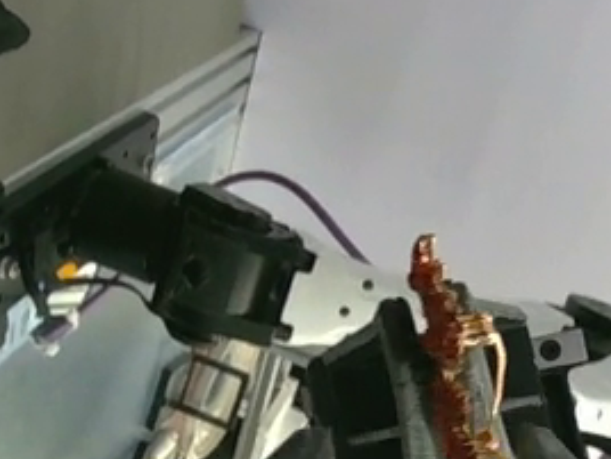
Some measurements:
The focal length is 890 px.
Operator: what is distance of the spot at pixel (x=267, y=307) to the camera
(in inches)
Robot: 21in
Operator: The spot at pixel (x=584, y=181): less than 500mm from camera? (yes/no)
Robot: No
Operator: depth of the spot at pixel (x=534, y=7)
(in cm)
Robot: 74cm
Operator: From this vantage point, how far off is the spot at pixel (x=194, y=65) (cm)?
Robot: 73cm
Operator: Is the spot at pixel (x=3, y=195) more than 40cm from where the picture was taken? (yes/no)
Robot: Yes
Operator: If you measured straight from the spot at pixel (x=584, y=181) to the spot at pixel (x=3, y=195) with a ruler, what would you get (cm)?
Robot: 50cm
